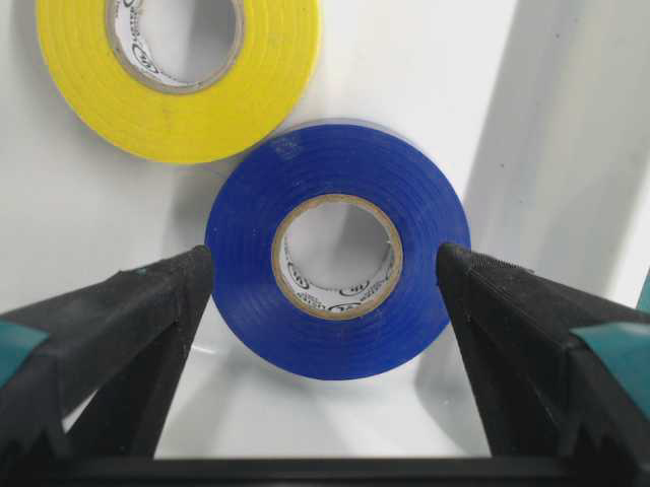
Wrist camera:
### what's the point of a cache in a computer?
it keeps often-used data somewhere quick to reach so the computer doesn't have to fetch it from slower storage each time.

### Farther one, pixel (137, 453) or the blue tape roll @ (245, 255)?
The blue tape roll @ (245, 255)

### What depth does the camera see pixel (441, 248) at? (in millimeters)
Roughly 162 mm

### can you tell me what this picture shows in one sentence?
a top-down view of a blue roll of tape between two dark gripper fingers, with a yellow roll of tape next to it on a white surface.

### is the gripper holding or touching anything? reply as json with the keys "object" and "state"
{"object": "blue tape roll", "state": "between the fingers, may be touching or held"}

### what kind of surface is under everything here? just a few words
a smooth white surface

